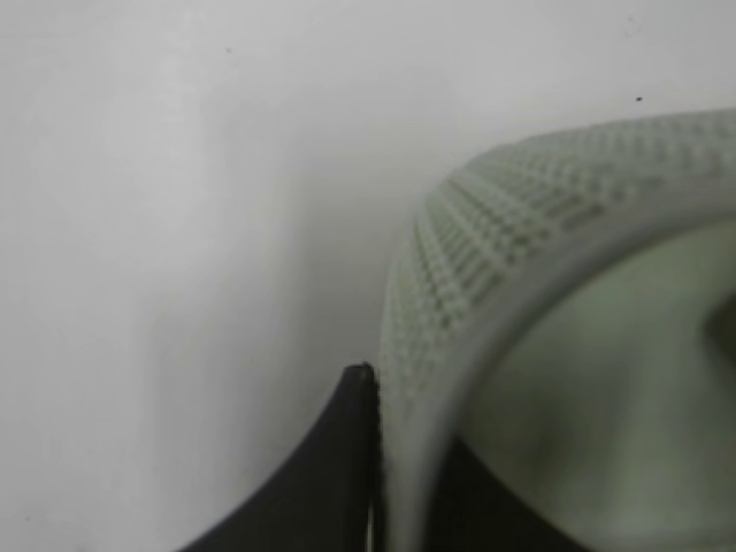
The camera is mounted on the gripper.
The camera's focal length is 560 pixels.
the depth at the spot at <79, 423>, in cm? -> 17
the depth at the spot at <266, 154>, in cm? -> 16
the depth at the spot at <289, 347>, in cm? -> 17
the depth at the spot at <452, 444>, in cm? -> 9
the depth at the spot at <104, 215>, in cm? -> 16
